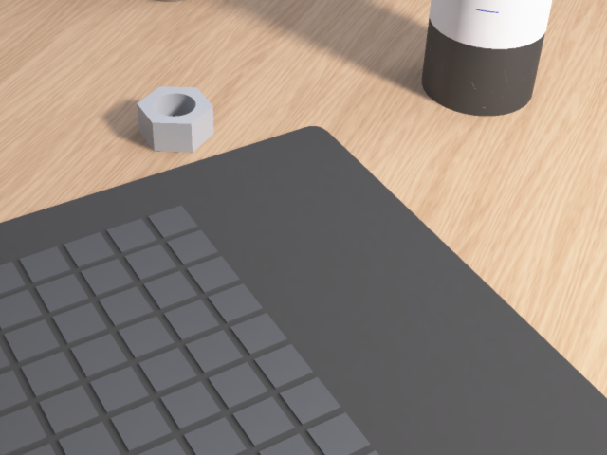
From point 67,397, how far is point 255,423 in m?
0.068

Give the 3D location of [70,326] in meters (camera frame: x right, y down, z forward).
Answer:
(-0.089, 0.038, 0.393)

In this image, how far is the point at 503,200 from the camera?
0.482 metres

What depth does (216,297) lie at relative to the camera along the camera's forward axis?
408 mm

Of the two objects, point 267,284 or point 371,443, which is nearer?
point 371,443

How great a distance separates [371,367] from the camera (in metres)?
0.383

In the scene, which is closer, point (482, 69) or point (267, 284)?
point (267, 284)

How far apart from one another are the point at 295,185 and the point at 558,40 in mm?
220

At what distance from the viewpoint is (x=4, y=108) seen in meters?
0.527

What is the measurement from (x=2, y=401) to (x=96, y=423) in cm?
3.5

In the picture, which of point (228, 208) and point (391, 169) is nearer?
point (228, 208)

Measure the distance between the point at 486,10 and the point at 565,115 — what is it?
0.258ft

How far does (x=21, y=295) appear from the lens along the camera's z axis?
0.405 meters

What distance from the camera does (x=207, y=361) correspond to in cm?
38.2

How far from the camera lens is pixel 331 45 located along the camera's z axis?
23.06 inches

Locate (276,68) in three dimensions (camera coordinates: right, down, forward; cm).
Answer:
(-1.5, -8.7, 56.5)

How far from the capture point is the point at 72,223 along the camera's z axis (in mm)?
441
